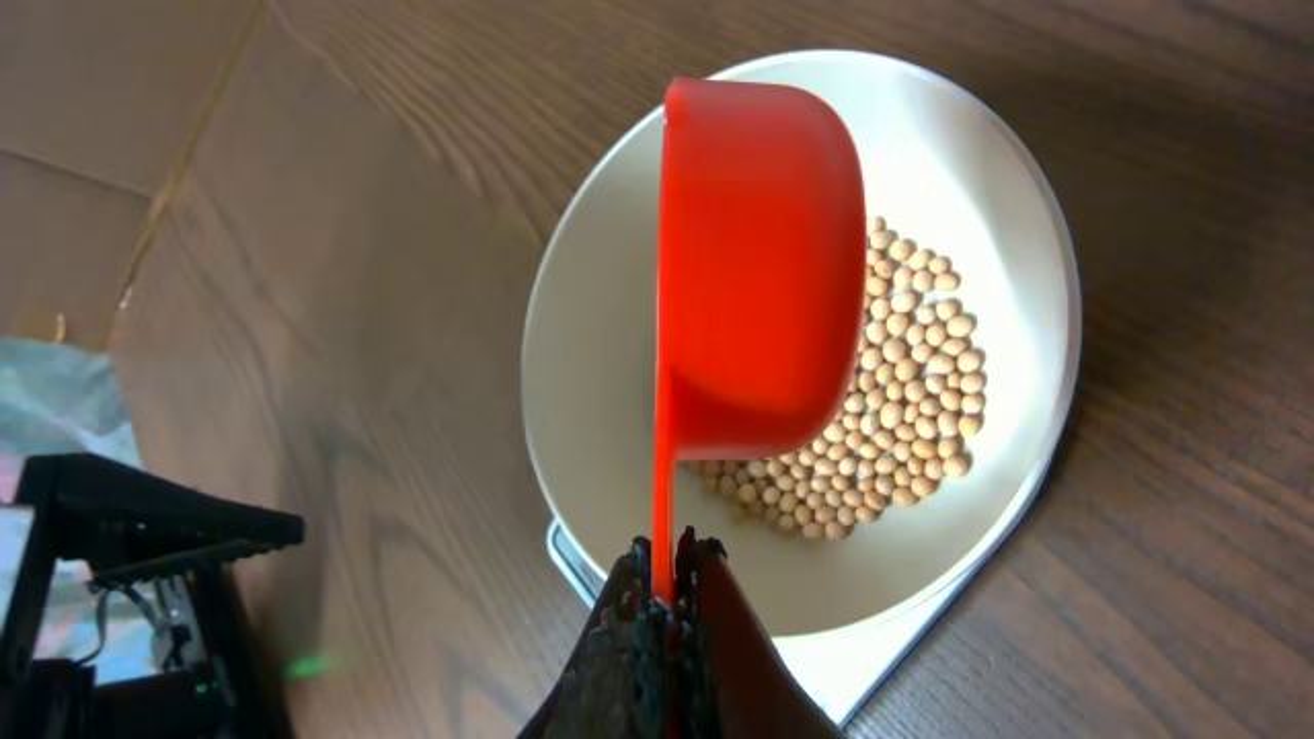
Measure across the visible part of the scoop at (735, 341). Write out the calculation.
Actual size ≈ 2.9 cm
Endpoints: (658, 340), (855, 345)
Size in the image = √((855 - 658)² + (345 - 340)²) = 197 px
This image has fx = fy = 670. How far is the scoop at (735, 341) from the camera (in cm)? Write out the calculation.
Depth = focal length · actual size / size in the image = 670 · 2.9 / 197 = 9.9 cm
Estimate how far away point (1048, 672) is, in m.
0.218
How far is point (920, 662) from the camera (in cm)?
23.9
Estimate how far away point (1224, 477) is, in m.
0.201
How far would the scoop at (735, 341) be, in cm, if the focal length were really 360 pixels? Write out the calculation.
Depth = focal length · actual size / size in the image = 360 · 2.9 / 197 = 5.3 cm
